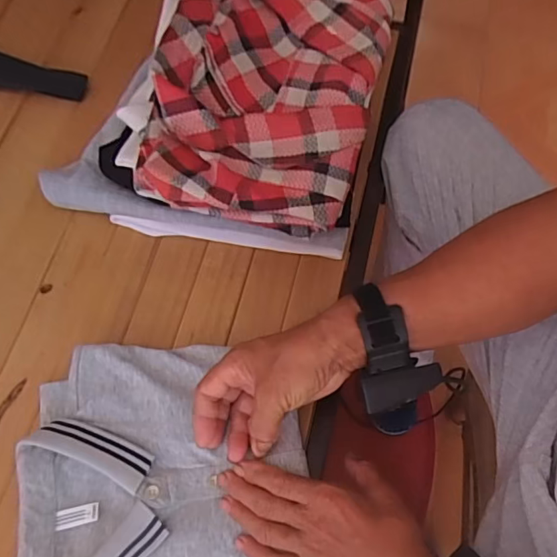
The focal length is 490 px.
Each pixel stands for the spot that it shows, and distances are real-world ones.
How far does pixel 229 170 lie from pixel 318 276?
0.13 meters

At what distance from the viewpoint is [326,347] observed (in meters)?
0.38

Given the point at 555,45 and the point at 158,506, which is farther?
the point at 555,45

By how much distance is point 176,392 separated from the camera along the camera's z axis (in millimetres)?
458

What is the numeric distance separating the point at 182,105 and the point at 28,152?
0.23 metres

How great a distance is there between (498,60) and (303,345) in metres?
1.12

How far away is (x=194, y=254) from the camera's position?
0.55 m

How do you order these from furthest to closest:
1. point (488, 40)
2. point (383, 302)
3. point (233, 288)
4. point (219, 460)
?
point (488, 40)
point (233, 288)
point (219, 460)
point (383, 302)

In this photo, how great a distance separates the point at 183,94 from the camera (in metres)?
0.51

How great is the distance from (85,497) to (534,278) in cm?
41.4

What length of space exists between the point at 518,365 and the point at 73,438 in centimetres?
41.2

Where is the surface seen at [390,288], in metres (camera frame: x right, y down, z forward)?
(0.091, 0.010, 0.385)

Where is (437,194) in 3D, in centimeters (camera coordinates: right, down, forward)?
(17.0, -8.6, 51.6)

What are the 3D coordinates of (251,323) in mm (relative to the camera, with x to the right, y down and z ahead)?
(-24, 49, 504)

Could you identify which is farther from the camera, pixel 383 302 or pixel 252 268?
pixel 252 268

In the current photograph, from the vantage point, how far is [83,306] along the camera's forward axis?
1.730 ft

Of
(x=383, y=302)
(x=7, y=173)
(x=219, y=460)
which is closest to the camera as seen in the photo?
(x=383, y=302)

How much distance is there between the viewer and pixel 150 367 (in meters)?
0.47

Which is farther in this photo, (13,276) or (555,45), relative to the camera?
(555,45)

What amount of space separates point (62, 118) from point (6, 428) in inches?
14.30

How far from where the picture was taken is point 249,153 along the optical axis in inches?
19.96

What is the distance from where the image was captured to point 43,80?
0.67m

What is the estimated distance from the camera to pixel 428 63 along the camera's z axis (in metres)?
1.18
